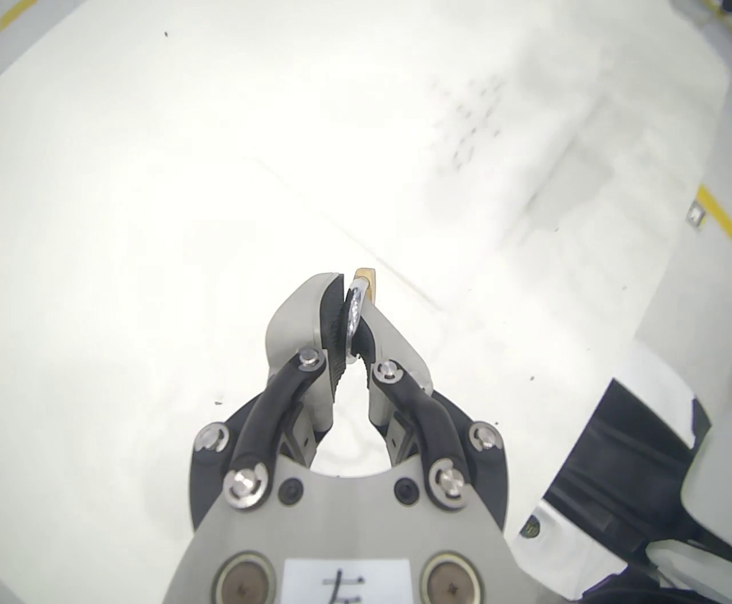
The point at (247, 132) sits 8.4 inches from the camera.
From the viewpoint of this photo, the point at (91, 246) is 7.5 inches away.
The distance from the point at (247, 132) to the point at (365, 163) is 3.8 inches.
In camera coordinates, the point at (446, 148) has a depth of 9.1 inches.
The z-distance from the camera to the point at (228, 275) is 8.0 inches.
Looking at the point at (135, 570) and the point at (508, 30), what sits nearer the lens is the point at (135, 570).
